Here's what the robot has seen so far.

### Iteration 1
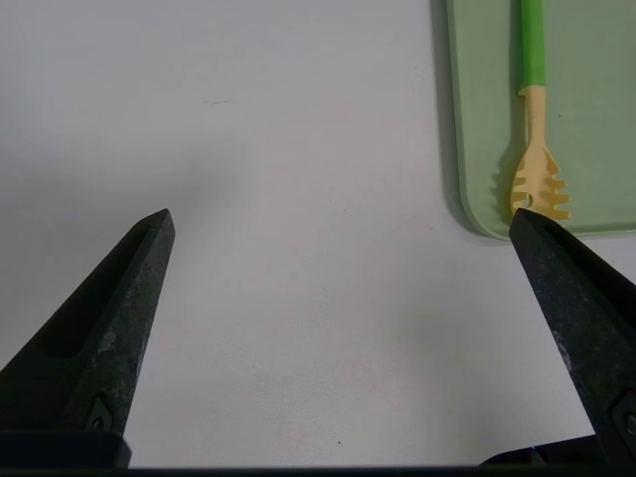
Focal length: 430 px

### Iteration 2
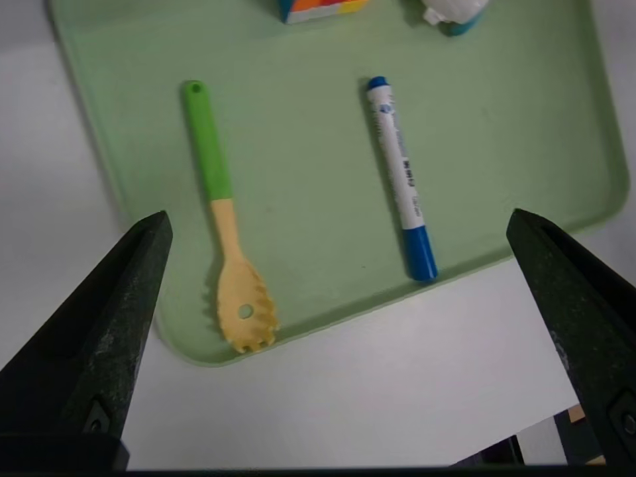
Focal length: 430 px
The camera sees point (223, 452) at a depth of 28.7 cm.
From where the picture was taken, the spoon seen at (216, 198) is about 26.7 cm away.
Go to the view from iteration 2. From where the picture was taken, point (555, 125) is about 34.4 cm away.
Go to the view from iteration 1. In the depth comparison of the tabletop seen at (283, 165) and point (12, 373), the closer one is point (12, 373).
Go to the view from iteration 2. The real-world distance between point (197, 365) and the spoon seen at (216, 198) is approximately 10.7 cm.
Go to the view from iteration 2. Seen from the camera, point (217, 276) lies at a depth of 28.1 cm.
